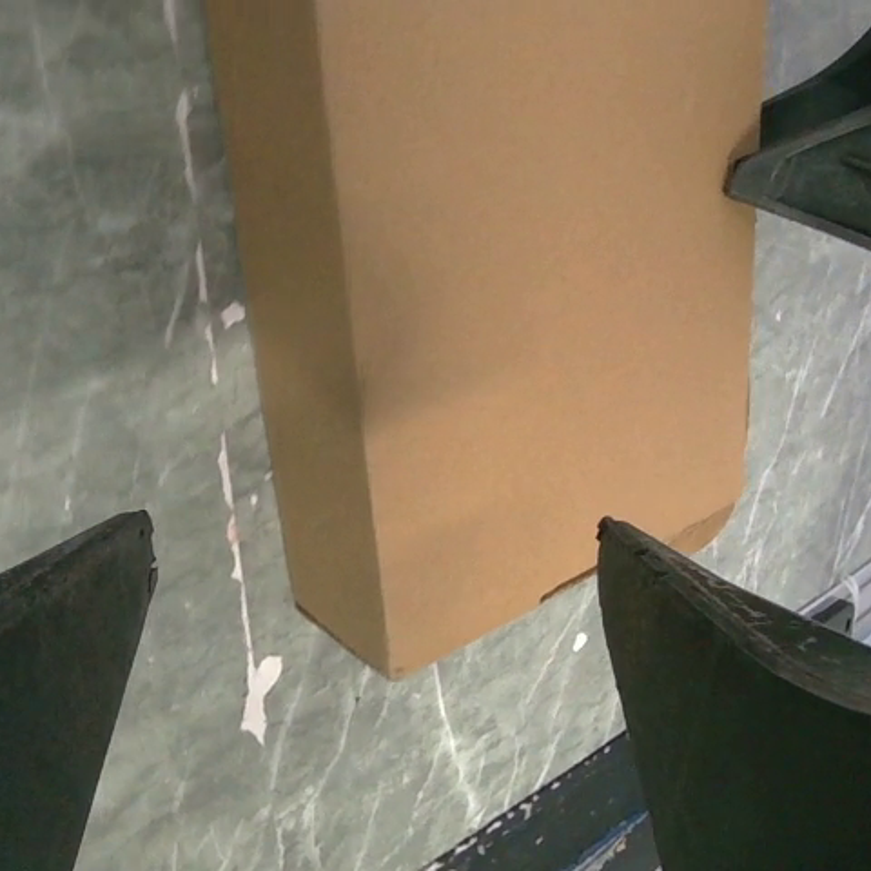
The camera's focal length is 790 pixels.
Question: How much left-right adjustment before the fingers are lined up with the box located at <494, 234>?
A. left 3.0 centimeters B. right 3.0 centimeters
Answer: B. right 3.0 centimeters

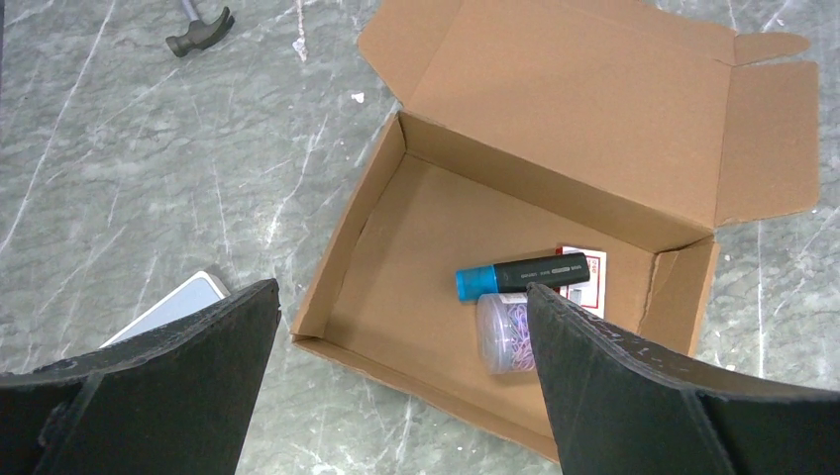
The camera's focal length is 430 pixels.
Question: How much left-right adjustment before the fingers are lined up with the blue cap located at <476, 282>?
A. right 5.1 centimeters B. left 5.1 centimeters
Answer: A. right 5.1 centimeters

